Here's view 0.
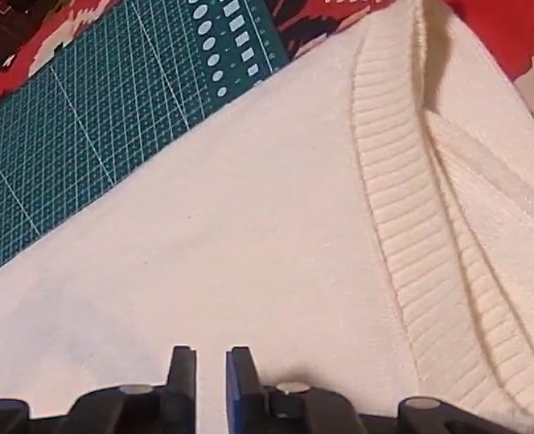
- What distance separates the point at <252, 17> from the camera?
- Approx. 31.3cm.
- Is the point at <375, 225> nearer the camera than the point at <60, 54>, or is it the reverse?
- The point at <375, 225>.
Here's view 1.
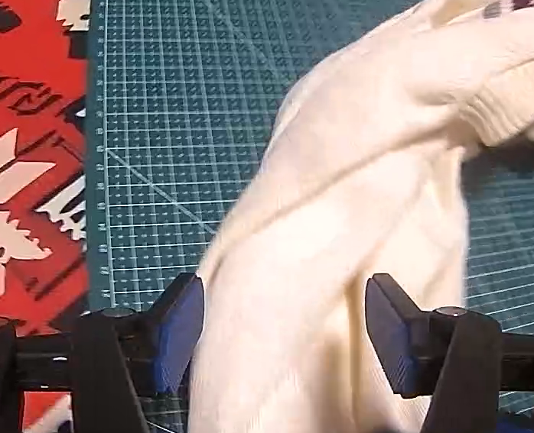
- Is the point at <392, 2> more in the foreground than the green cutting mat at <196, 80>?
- No.
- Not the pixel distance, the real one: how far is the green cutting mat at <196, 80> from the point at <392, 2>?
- Approx. 15.0cm.
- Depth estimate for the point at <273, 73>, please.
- Approx. 29.0cm.
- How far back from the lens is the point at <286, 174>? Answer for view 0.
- Approx. 23.1cm.
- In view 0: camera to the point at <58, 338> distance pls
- Approx. 27.3cm.
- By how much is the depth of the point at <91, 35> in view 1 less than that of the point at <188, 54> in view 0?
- 5.6cm.
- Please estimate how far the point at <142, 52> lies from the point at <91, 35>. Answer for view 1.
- Approx. 3.0cm.
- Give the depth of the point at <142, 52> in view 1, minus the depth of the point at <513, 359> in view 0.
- 12.0cm.
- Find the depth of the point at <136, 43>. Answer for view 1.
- Approx. 28.2cm.
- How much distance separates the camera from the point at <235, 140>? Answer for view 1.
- Approx. 26.5cm.
